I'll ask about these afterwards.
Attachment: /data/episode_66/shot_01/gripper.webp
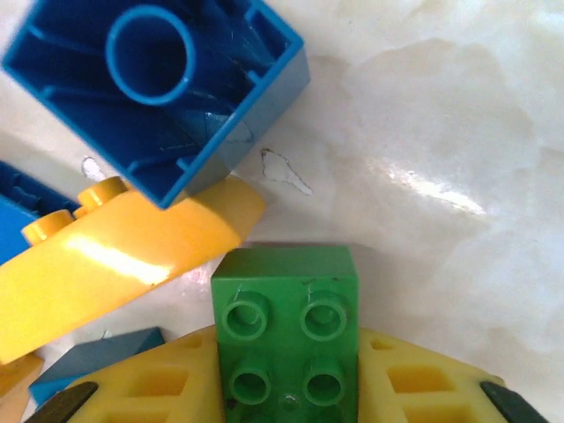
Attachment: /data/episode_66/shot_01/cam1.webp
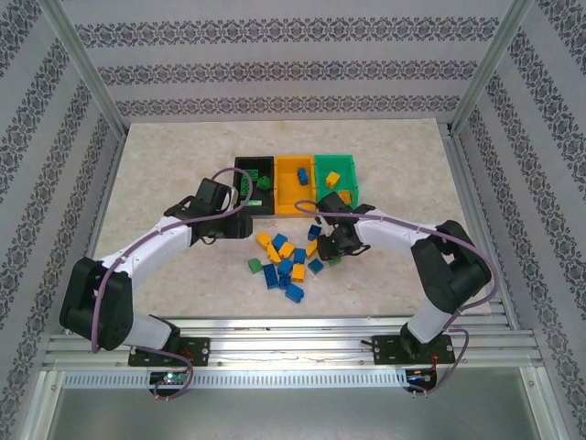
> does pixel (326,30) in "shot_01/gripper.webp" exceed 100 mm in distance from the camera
no
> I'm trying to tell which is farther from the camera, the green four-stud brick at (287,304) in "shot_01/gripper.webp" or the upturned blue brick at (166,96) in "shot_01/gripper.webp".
the green four-stud brick
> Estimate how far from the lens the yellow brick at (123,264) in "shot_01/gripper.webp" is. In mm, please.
67 mm
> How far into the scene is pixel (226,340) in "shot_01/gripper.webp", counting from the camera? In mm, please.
76 mm
